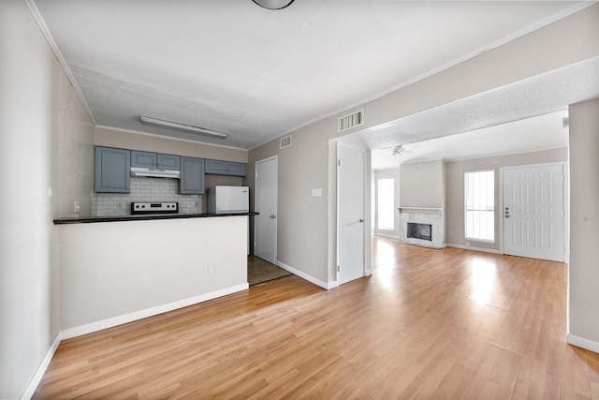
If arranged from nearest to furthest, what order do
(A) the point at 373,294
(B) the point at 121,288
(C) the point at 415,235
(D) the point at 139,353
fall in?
(D) the point at 139,353, (B) the point at 121,288, (A) the point at 373,294, (C) the point at 415,235

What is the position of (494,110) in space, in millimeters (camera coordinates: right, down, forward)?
(1889, -870, 2139)

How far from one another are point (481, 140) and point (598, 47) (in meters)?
3.35

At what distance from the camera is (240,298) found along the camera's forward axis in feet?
9.55

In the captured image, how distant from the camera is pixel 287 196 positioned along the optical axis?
4.15m

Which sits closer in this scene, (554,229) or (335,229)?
(335,229)

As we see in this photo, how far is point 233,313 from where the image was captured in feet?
8.32

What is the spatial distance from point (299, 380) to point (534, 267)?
533 cm

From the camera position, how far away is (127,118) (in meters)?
3.46

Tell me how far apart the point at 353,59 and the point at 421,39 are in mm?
541

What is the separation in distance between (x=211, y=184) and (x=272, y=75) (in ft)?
11.2

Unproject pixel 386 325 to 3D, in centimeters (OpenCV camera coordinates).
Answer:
(91, 131, 231)

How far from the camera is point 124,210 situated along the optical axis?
4090mm

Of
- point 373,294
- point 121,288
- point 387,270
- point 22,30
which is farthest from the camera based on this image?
point 387,270

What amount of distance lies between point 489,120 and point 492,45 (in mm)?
887

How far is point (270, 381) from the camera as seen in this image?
158 cm

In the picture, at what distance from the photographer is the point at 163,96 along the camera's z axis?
2727 mm

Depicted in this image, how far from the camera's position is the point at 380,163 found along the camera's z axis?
7.14 meters

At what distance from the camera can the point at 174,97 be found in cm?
278

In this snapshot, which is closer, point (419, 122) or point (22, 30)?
point (22, 30)

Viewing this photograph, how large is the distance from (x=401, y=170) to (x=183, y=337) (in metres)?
7.02

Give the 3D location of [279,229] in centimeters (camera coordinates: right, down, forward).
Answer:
(-40, 57, 437)
